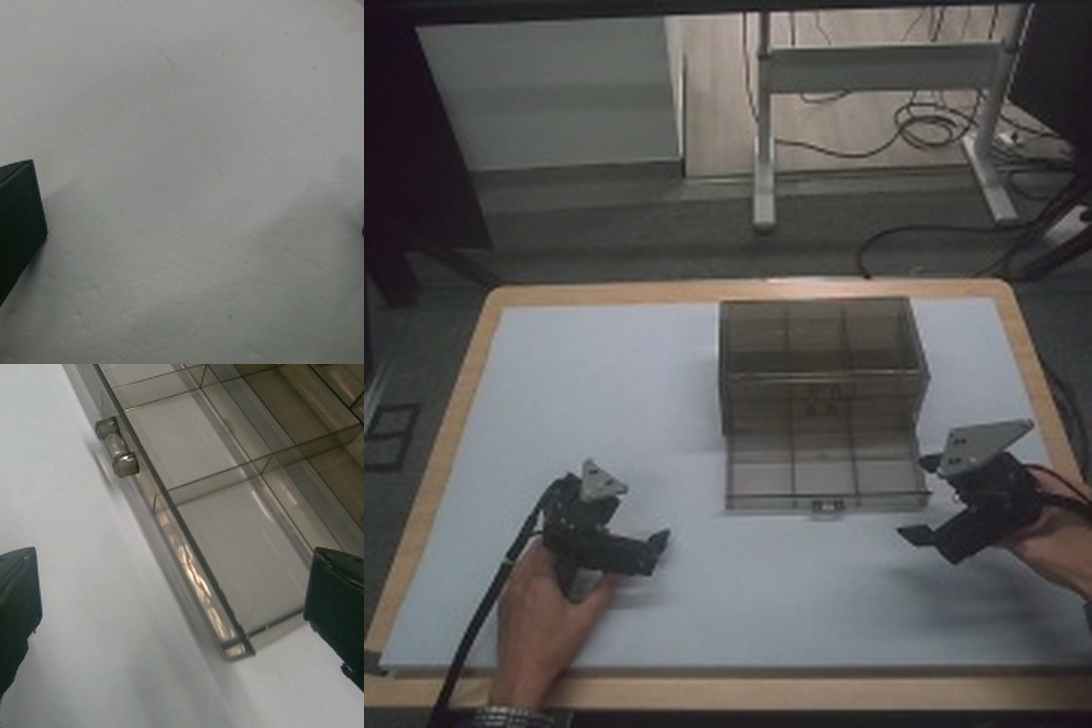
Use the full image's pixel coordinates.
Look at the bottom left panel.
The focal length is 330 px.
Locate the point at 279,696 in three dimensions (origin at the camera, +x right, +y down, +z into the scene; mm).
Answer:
(42, 66, 150)

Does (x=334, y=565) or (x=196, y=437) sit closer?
(x=334, y=565)

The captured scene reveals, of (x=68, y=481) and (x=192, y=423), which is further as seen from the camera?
(x=192, y=423)

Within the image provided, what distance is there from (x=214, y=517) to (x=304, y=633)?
2.79 inches

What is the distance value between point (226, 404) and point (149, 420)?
0.053 meters

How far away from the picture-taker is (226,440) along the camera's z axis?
0.660 feet

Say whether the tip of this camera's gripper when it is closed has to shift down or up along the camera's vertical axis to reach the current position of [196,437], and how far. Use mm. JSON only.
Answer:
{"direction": "up", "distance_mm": 71}

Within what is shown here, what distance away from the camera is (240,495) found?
18.7cm

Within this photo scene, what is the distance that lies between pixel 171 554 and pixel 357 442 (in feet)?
0.469

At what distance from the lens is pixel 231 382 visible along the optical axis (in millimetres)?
221

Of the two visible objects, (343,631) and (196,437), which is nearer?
(343,631)

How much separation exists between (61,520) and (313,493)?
0.140m

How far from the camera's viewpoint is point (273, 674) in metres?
0.153

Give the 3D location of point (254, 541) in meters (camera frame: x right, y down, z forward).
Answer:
(0.037, -0.002, 0.177)

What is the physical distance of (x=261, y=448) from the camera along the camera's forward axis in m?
0.204

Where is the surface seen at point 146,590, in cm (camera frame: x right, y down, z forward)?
(-1.7, 2.1, 15.5)

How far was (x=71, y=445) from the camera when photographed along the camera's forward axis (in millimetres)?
179

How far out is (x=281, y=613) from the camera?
0.164 meters

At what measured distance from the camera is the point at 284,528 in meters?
0.184

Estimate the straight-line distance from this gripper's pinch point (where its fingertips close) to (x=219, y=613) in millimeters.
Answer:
56

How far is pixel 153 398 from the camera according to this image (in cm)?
20.2

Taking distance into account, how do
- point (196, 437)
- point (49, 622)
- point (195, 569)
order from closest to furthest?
point (49, 622)
point (195, 569)
point (196, 437)

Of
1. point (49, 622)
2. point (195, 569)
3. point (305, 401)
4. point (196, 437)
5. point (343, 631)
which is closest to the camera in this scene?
point (343, 631)

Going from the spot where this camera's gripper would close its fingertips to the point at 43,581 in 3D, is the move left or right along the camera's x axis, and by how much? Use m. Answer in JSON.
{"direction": "left", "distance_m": 0.060}

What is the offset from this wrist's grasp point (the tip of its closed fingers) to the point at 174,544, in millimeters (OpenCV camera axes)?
(0, -7, 55)

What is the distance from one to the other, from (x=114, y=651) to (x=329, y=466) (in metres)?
0.163

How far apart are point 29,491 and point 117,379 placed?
95mm
